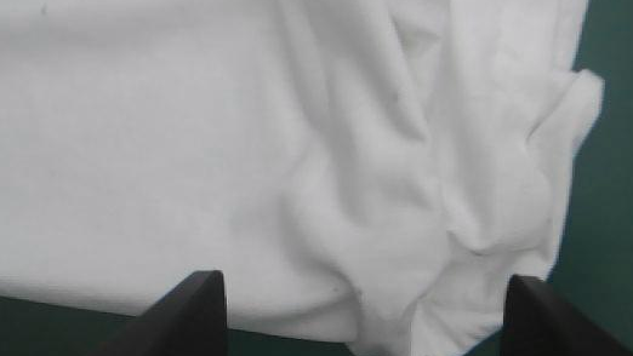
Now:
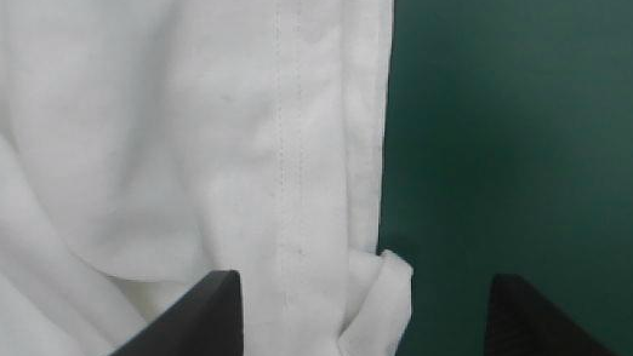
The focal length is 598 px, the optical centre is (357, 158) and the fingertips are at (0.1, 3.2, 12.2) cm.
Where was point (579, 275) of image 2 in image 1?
out of view
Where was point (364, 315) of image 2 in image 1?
[556, 115]
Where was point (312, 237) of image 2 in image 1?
[525, 47]
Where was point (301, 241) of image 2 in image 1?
[515, 44]
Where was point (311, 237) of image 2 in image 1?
[524, 46]
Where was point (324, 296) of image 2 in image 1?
[527, 94]
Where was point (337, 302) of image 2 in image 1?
[536, 102]
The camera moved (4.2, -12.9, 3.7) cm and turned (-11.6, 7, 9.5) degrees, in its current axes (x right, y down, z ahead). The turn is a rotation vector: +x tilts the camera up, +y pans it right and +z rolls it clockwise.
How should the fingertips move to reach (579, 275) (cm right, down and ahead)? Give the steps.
In image 1: out of view, so can't triangulate
Estimated depth: about 19.9 cm
Right of the camera = (x - centre x) * depth / focal length = (579 - 357) * 19.9 / 598 = 7.4 cm
Down from the camera = (y - centre y) * depth / focal length = (275 - 158) * 19.9 / 598 = 3.9 cm
Offset = (right, down, depth) - fingertips = (7.4, 3.9, 19.9) - (0.1, 3.2, 12.2) = (7.3, 0.7, 7.7) cm
Between the fingers? no
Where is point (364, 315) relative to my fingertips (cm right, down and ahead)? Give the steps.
In image 1: (556, 115)
Lens distortion: small
Without the rotation = (556, 115) rotated by (11.6, -7, -9.5) degrees = (464, -33)
Parallax in y = -33 - 315 = -348 px
Pixels from centre = -33 - 158 = -191 px
Depth = (focal length * move down - pixels from centre * move ahead) / parallax = (598 * (-12.9) - (-191) * 3.7) / (-348) = (-7714.2 - (-706.7)) / (-348) = -7007.5 / (-348) = 20.1 cm
Right of the camera = (x - centre x) * depth / focal length = (364 - 357) * 20.1 / 598 = 0.2 cm
Down from the camera = (y - centre y) * depth / focal length = (315 - 158) * 20.1 / 598 = 5.3 cm
Offset = (right, down, depth) - fingertips = (0.2, 5.3, 20.1) - (0.1, 3.2, 12.2) = (0.1, 2.1, 7.9) cm
Between the fingers? no
